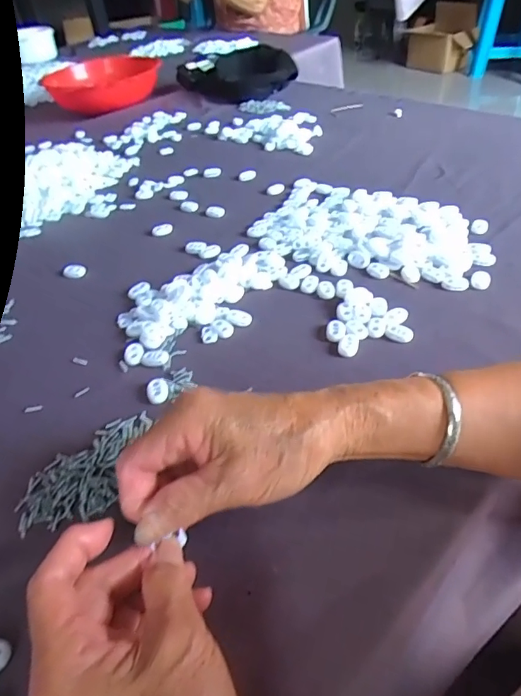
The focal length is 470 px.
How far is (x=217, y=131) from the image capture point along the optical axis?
2.598ft

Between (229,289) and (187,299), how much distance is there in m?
0.04

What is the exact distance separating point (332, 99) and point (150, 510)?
0.95 metres

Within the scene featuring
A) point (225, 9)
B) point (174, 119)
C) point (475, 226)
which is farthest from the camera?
point (225, 9)

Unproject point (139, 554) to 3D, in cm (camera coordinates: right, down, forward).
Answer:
(-6.1, 10.4, 23.7)

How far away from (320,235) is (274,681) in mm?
402

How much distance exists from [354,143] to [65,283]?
0.51m

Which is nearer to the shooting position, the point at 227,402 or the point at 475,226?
the point at 227,402

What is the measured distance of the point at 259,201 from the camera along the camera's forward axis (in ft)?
1.97

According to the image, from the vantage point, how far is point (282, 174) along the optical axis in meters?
0.63

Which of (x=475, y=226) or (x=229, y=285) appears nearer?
(x=229, y=285)

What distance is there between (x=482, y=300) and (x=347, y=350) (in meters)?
0.14

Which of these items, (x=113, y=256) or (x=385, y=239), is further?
(x=113, y=256)

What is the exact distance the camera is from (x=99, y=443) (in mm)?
337

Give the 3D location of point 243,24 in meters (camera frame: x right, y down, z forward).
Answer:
(-0.054, -0.998, 1.465)

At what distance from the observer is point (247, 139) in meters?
0.76

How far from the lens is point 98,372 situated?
39.4 cm

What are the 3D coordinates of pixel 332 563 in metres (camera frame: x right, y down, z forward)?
(0.040, 0.121, 0.266)

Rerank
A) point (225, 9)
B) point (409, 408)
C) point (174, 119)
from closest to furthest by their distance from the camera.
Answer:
point (409, 408)
point (174, 119)
point (225, 9)

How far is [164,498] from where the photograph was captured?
9.37 inches

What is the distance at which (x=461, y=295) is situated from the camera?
1.408ft

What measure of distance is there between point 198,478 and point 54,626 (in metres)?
0.08

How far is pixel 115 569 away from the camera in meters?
0.23
